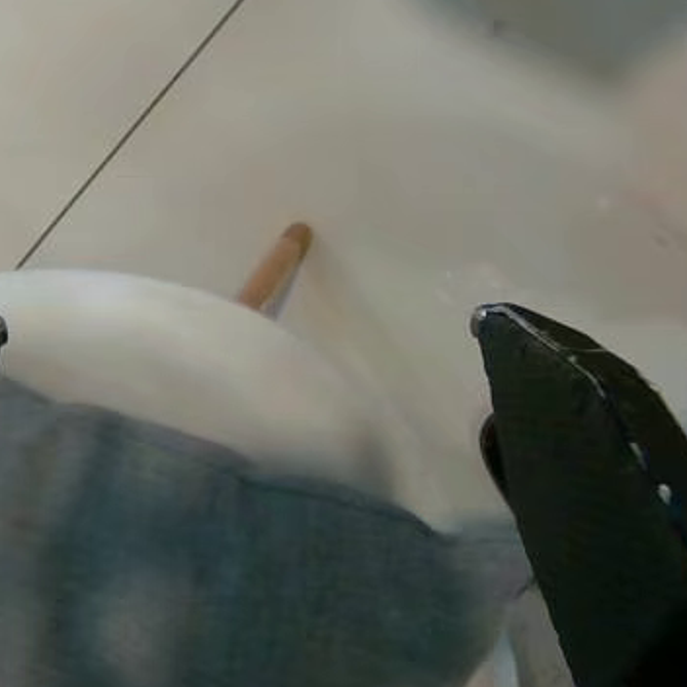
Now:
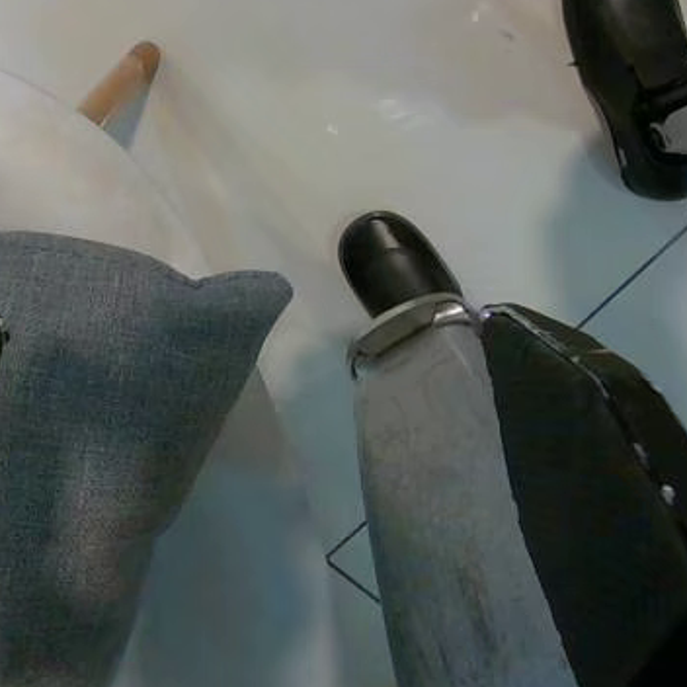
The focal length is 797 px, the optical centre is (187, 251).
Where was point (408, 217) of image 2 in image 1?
hidden
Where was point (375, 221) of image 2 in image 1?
hidden
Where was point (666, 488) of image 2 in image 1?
on the gripper
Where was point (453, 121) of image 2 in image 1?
[603, 322]
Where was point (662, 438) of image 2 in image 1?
on the gripper
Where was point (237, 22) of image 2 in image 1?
[389, 212]
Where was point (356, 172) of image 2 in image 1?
hidden
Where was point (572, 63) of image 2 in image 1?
out of view
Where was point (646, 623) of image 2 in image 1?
on the gripper
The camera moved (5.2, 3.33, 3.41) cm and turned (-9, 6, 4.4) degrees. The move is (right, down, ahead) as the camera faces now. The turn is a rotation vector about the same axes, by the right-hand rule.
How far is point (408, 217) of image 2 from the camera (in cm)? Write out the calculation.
Match in image 1: hidden, so can't triangulate
Estimated depth ≈ 63.6 cm
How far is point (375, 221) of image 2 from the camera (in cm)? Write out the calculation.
Match in image 1: hidden, so can't triangulate
Estimated depth ≈ 63.0 cm
